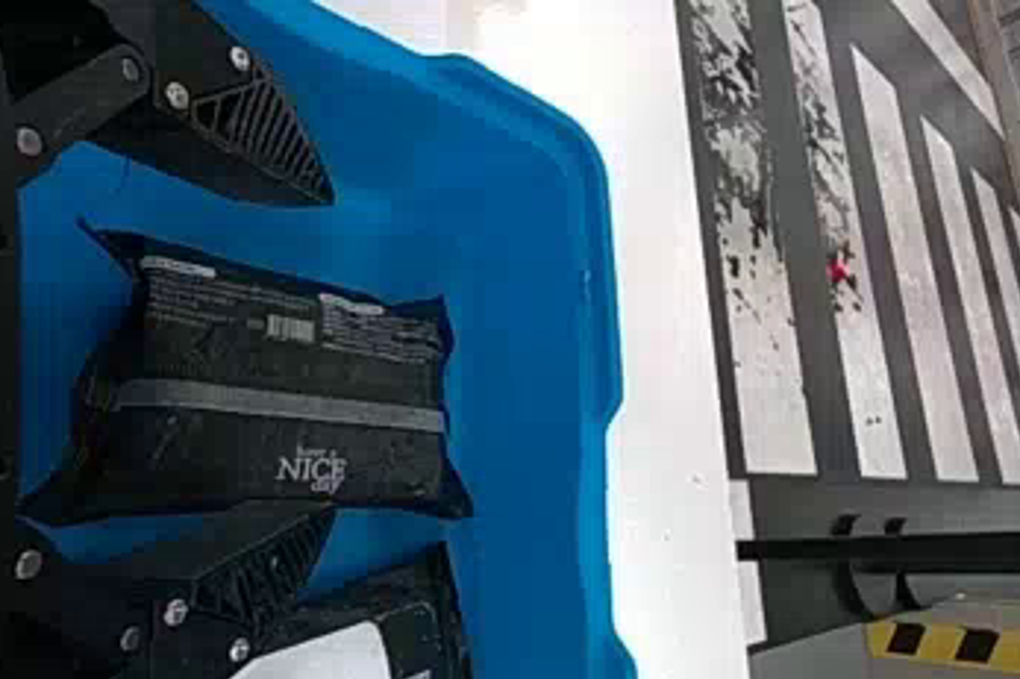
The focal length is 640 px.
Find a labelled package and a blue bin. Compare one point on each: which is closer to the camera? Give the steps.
Labelled package: pixel (260, 389), depth: about 19.6 cm
Blue bin: pixel (468, 216), depth: about 27.6 cm
Comparison: 19.6 < 27.6
Closer: labelled package
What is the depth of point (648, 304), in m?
0.394
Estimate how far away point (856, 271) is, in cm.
261.4
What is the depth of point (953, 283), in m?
3.491
